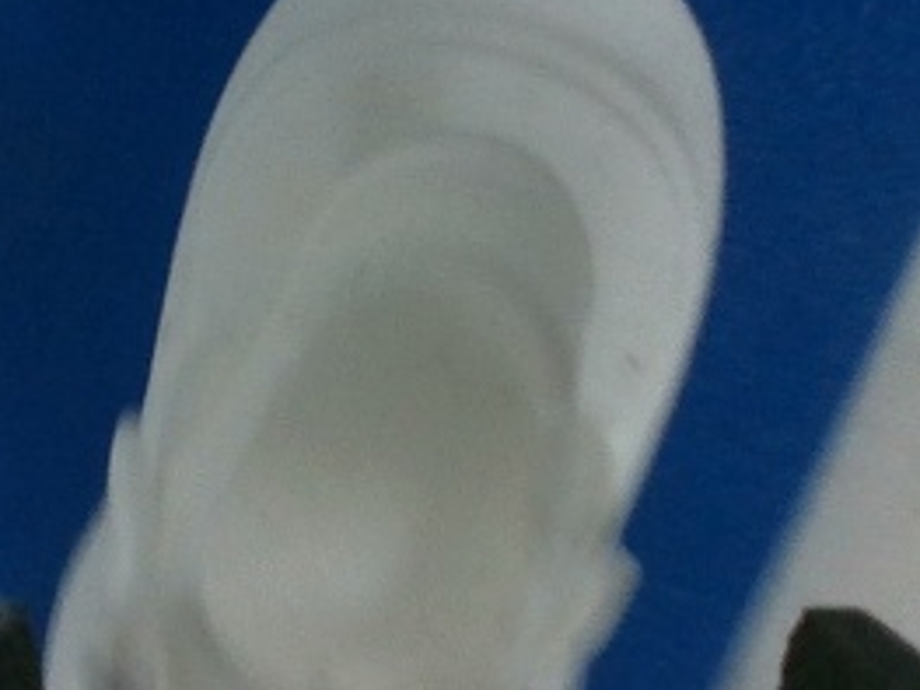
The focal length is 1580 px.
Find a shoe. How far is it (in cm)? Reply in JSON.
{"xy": [390, 551], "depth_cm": 16.8}
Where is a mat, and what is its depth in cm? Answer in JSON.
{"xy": [830, 26], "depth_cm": 14.7}
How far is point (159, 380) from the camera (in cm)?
17.1
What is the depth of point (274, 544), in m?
0.170
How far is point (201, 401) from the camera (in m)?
0.168
